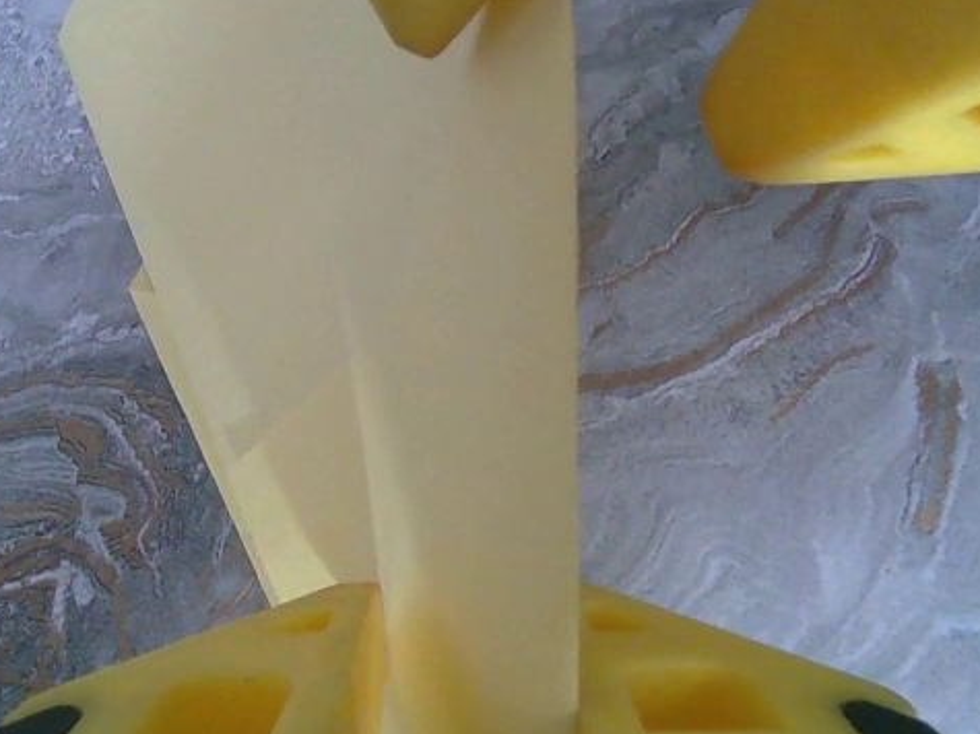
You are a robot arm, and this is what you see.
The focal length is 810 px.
**Question:** How far is the paper plane located at <372, 281> in front of your fingers, counting only the direction they point, in centimetres?
**Answer:** About 3.5 cm.

**Question:** Tell me whether the paper plane located at <372, 281> is left or right of the end effector.
**Answer:** Confirmed: left.

